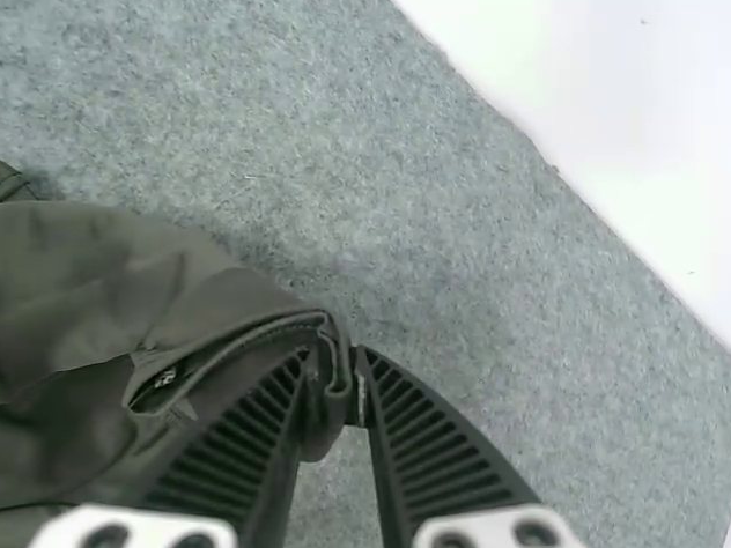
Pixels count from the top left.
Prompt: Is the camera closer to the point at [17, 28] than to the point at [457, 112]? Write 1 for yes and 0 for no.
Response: 1

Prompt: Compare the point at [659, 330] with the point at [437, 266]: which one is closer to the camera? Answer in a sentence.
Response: Of the point at [659, 330] and the point at [437, 266], nearest the camera position is the point at [437, 266].

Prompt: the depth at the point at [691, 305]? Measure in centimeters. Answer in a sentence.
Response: The point at [691, 305] appears at a camera distance of 47.5 cm.

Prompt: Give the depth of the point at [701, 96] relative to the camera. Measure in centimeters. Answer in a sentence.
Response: From where the picture was taken, the point at [701, 96] is about 33.5 cm away.

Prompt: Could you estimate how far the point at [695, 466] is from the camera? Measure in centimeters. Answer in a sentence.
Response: The point at [695, 466] has a depth from the camera of 45.5 cm.

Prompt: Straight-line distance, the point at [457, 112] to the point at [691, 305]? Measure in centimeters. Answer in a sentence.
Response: The vector from the point at [457, 112] to the point at [691, 305] has a length of 28.5 cm.

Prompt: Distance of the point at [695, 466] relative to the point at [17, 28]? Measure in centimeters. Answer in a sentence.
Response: Measured in 3D, the distance from the point at [17, 28] to the point at [695, 466] is 59.5 cm.

